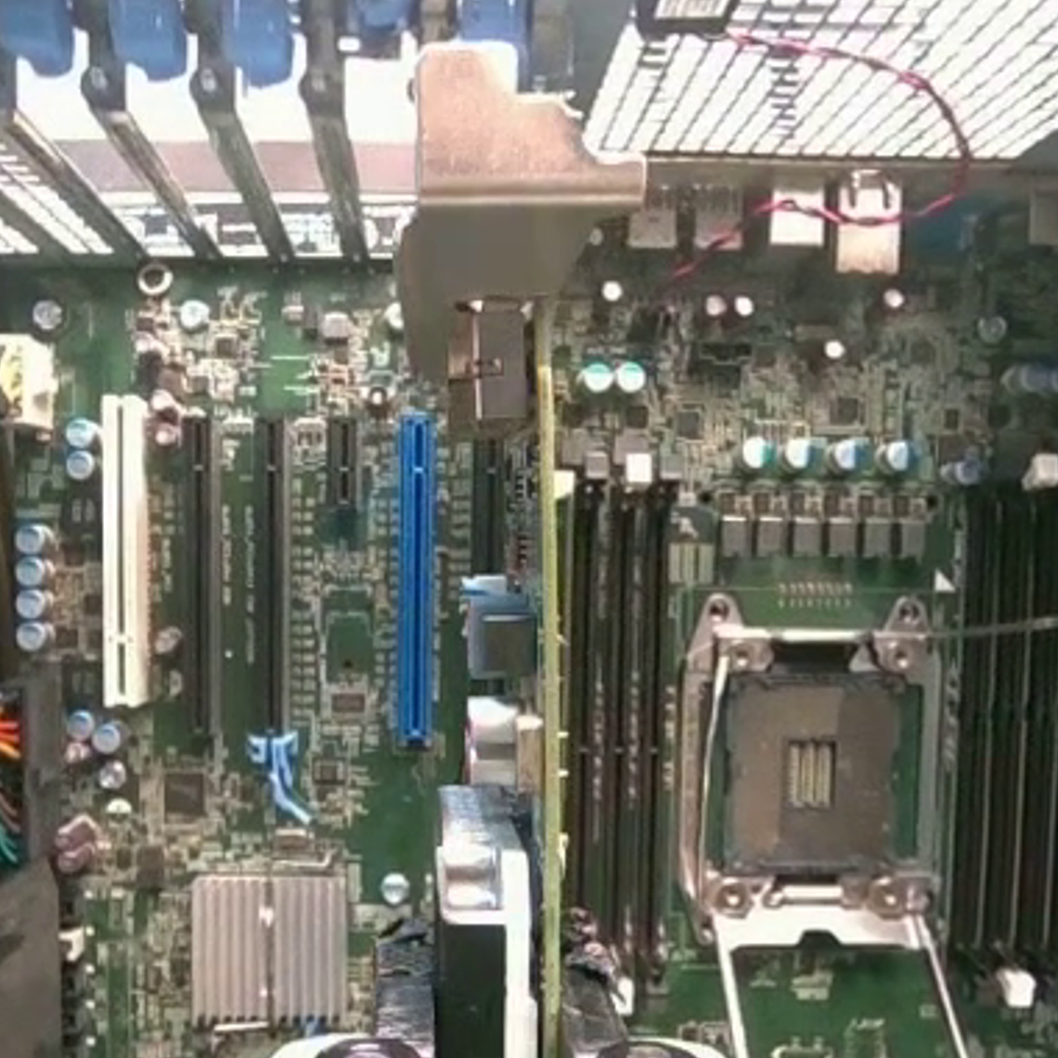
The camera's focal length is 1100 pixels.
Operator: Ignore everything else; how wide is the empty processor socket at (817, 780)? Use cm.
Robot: 4.9 cm.
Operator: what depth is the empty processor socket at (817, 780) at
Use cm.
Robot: 32.1 cm.
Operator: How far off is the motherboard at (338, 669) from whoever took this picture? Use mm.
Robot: 318 mm.
